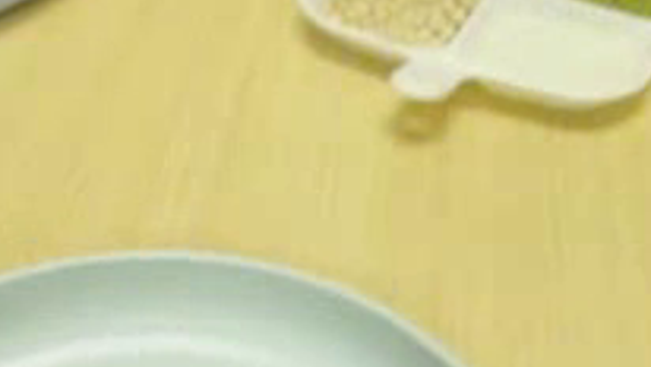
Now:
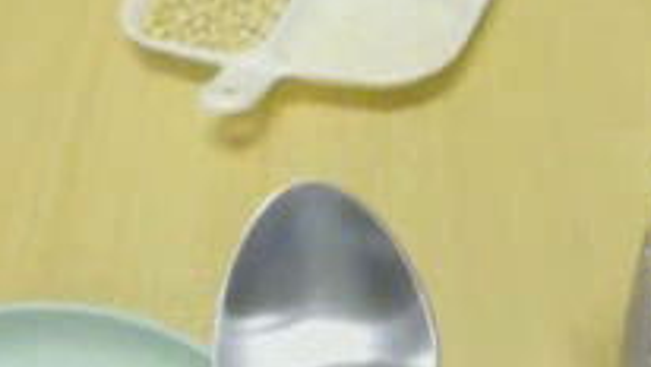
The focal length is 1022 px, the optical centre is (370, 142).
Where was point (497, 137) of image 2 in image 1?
out of view
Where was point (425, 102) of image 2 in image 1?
[603, 127]
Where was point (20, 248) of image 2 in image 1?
[172, 205]
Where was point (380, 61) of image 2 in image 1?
[565, 79]
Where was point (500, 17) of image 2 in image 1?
out of view
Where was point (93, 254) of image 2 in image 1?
[256, 222]
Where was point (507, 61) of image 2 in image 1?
out of view
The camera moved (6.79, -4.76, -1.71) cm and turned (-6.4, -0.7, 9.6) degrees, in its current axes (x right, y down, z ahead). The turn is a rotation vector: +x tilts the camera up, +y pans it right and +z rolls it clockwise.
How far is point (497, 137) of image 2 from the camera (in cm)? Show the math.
Same point in image 1: out of view, so can't triangulate
Estimated depth ≈ 38.5 cm
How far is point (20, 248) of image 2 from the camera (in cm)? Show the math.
Same point in image 1: (172, 205)
Lens distortion: too large to triangulate
Estimated depth ≈ 35.9 cm
